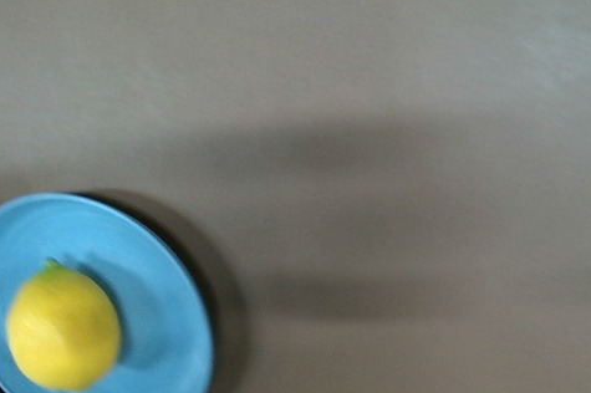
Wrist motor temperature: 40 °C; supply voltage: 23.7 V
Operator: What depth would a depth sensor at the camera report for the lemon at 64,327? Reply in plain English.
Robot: The lemon at 64,327 sits about 12 in away.
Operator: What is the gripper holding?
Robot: No gripper is visible in the photo, and nothing is seen being held.
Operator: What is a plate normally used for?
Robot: Serving or holding food
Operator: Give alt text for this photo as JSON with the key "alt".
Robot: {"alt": "A yellow lemon on a round blue dish at the lower left of a plain grey-brown surface"}
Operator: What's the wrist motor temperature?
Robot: 40 °C
